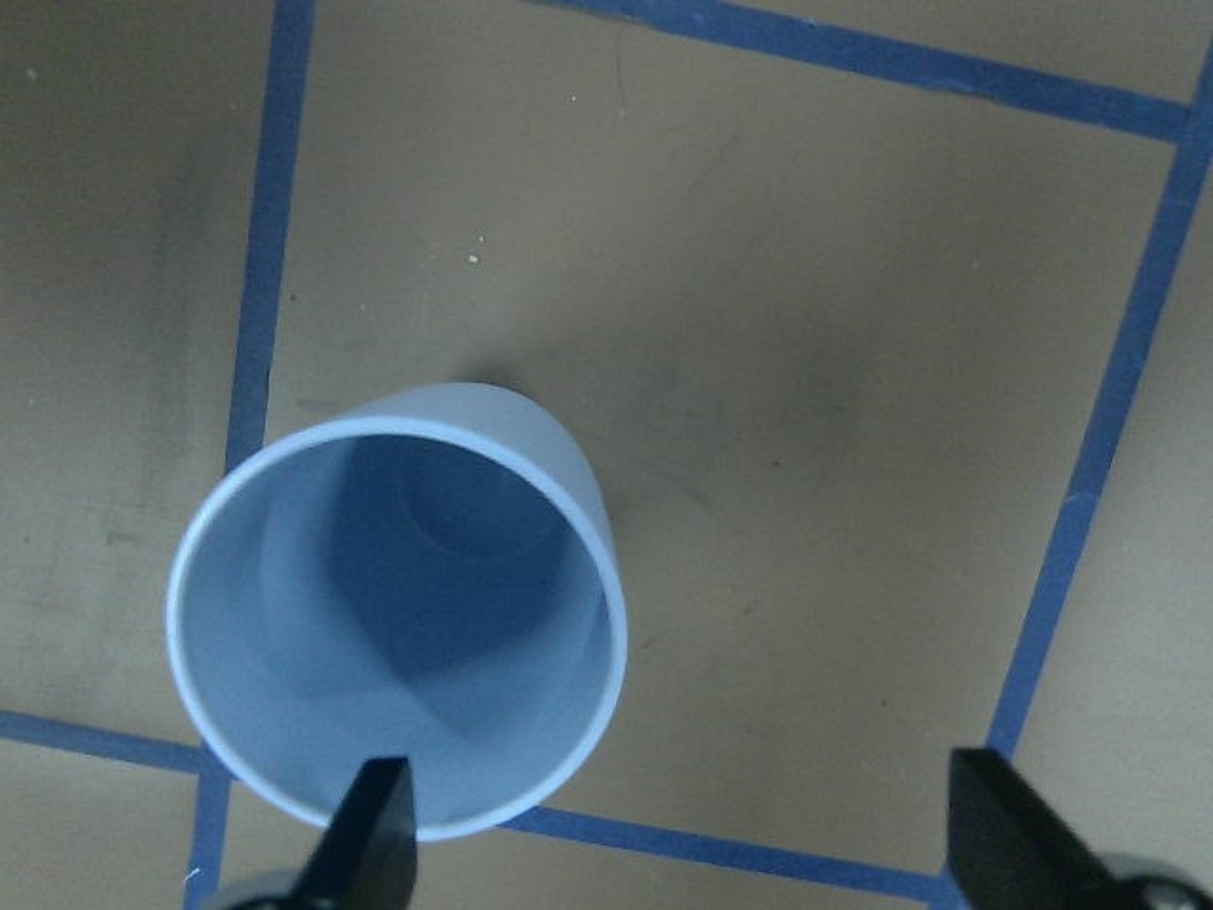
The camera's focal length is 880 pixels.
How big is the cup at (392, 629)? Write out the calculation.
Actual size: about 8.0 cm
Opposite edges: (187, 708), (612, 545)
Size in pixels = sqrt((612 - 187)^2 + (708 - 545)^2) = 455 px
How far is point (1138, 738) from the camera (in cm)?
26.9
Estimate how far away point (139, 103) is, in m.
0.228
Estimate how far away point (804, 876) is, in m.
0.282
